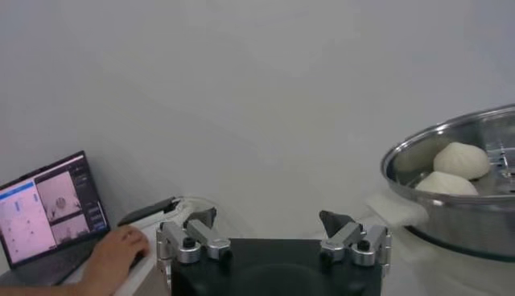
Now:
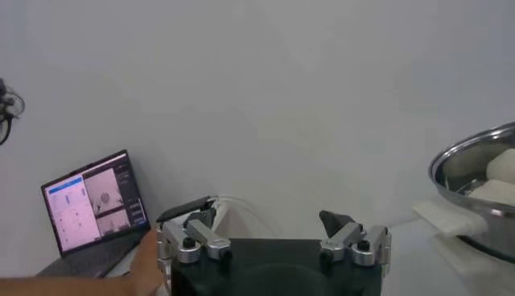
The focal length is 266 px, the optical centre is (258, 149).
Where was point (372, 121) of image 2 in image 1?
[333, 119]
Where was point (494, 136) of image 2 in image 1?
[439, 131]
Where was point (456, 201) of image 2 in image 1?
[404, 194]
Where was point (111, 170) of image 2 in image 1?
[67, 173]
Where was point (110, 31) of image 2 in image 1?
[61, 25]
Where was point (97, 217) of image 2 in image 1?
[52, 224]
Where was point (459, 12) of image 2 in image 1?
[410, 15]
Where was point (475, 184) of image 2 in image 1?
[423, 177]
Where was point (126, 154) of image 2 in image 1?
[84, 156]
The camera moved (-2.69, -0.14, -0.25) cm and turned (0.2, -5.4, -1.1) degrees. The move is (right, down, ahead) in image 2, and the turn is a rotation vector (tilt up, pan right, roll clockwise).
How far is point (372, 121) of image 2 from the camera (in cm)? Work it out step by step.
Match in image 1: (333, 119)
Lens distortion: small
With the camera's turn undone = (333, 119) rotated by (-0.2, 5.4, 1.1) degrees = (361, 121)
Parallax in x = 361 − 372 = -11 px
Pixels from centre = 361 − 258 = 103 px
Depth = (focal length × move right − pixels from centre × move ahead) ÷ parallax = (266 × (-2.69) − 103 × (-0.25)) ÷ (-11) = (-715.54 − (-25.75)) ÷ (-11) = -689.79 ÷ (-11) = 62.7 cm
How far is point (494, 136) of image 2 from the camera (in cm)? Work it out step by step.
Match in image 1: (439, 131)
Lens distortion: small
With the camera's turn undone = (439, 131) rotated by (-0.2, 5.4, 1.1) degrees = (479, 135)
Parallax in x = 479 − 494 = -15 px
Pixels from centre = 479 − 258 = 221 px
Depth = (focal length × move right − pixels from centre × move ahead) ÷ parallax = (266 × (-2.69) − 221 × (-0.25)) ÷ (-15) = (-715.54 − (-55.25)) ÷ (-15) = -660.29 ÷ (-15) = 44.0 cm
